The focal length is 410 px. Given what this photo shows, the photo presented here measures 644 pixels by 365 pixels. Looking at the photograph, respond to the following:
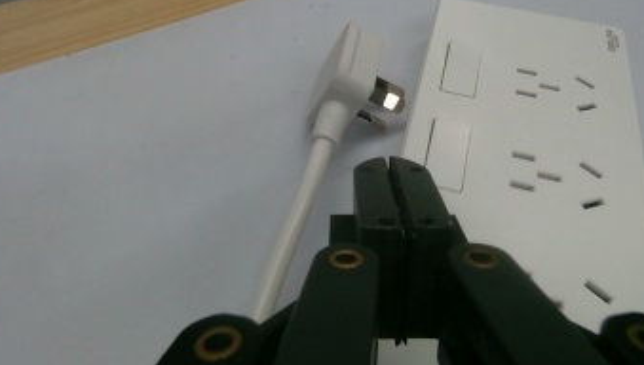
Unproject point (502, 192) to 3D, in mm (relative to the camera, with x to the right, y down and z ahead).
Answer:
(60, 3, 135)

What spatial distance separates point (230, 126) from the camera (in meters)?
0.184

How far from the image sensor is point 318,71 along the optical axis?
0.656ft

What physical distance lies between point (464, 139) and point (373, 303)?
10.1 centimetres

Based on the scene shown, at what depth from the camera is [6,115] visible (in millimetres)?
192

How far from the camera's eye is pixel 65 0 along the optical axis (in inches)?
10.48

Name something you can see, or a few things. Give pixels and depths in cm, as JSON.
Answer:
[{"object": "switch", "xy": [449, 153], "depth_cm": 14.3}]

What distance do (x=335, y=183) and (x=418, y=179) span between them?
7.7 cm

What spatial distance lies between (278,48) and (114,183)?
0.326 feet

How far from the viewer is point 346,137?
0.180m

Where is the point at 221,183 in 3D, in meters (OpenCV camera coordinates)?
(-0.041, 0.000, 0.170)

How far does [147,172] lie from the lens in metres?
0.174

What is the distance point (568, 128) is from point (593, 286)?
0.060 meters

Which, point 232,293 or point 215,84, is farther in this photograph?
point 215,84

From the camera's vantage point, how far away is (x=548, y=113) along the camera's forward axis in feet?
0.498

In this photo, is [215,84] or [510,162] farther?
[215,84]

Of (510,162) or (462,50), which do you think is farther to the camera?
(462,50)

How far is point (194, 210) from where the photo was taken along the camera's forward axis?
0.538ft
